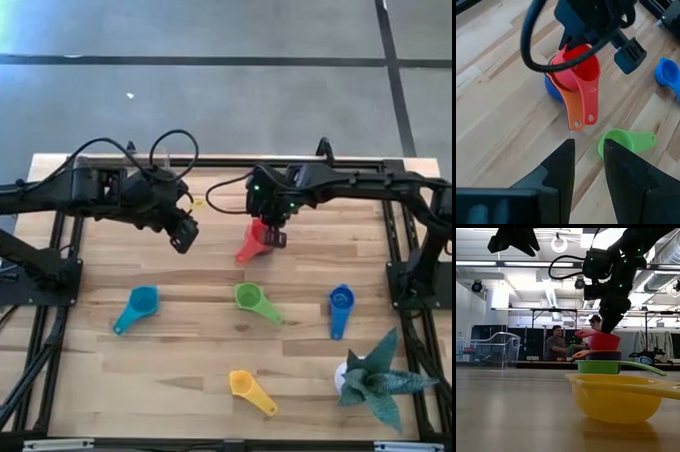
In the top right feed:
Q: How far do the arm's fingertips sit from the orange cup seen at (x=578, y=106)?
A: 23.9 cm.
